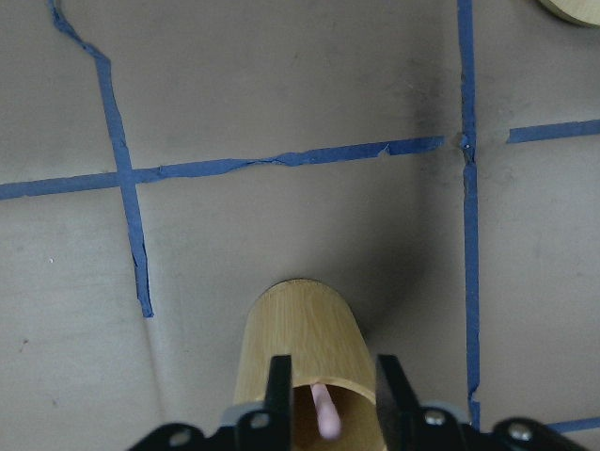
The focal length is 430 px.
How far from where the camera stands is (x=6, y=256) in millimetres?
303

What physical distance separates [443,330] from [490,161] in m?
0.129

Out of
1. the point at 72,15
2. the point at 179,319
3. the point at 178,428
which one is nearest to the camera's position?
the point at 178,428

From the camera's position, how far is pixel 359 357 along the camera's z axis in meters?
0.227

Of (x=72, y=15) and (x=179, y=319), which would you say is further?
(x=179, y=319)

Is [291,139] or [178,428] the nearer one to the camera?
[178,428]

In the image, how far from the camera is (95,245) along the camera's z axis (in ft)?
0.997

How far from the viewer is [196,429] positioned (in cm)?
10.9

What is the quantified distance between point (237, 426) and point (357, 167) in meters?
0.216

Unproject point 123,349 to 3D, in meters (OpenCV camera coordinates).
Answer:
(-0.130, 0.091, 0.321)

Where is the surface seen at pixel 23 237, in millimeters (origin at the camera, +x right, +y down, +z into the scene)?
(-191, 8, 301)

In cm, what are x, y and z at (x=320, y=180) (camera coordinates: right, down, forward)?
(1.4, -3.1, 30.0)

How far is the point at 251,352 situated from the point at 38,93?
0.704 ft

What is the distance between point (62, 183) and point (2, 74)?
0.076m

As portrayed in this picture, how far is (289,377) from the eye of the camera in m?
0.140

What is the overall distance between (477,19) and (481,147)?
84mm

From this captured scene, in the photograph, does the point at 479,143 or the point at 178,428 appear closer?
the point at 178,428

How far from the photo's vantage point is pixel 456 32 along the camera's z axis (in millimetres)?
283

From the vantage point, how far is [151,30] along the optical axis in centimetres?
27.6

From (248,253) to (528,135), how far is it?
212mm

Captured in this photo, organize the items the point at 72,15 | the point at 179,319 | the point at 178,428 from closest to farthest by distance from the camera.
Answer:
1. the point at 178,428
2. the point at 72,15
3. the point at 179,319

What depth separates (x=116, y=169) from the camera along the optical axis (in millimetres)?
293

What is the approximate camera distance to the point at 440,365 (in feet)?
1.097
